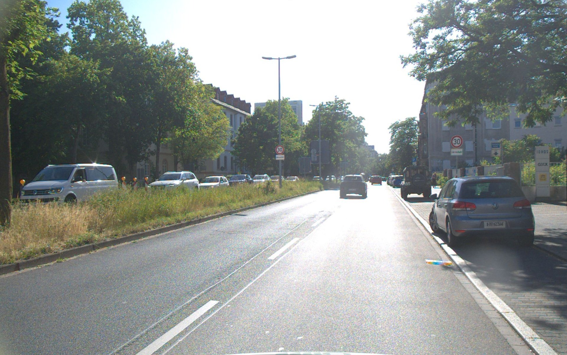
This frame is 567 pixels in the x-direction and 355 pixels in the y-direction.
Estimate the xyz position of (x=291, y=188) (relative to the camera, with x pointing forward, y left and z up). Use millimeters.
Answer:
(34331, -276, -932)

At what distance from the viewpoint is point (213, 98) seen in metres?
76.7

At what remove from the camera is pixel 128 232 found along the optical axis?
36.5 feet

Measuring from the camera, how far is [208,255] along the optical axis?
8893mm

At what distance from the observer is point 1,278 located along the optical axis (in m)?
7.12

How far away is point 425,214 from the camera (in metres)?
18.9

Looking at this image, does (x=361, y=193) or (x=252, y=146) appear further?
(x=252, y=146)

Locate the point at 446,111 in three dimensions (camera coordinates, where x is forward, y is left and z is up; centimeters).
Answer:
(1636, -543, 205)

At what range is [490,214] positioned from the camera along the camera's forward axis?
32.7 feet

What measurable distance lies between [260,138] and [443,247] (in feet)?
220

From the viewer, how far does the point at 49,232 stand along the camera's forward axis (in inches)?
359

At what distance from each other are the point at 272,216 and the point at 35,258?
995 cm

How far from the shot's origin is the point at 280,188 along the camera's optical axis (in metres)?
31.6

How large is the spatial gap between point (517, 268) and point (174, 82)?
46504 millimetres

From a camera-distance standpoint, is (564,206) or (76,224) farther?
(564,206)

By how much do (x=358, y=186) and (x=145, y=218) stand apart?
70.6ft

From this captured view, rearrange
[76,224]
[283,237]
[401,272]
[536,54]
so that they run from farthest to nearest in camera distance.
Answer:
1. [536,54]
2. [283,237]
3. [76,224]
4. [401,272]

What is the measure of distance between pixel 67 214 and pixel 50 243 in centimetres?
118

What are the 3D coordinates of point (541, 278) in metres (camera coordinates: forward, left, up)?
(7.16, -3.80, -1.49)

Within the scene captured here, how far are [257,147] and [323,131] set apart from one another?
43.8 feet

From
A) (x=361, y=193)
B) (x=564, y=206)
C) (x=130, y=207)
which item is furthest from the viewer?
(x=361, y=193)

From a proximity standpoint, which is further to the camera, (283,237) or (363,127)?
(363,127)

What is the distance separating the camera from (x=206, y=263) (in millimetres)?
8223
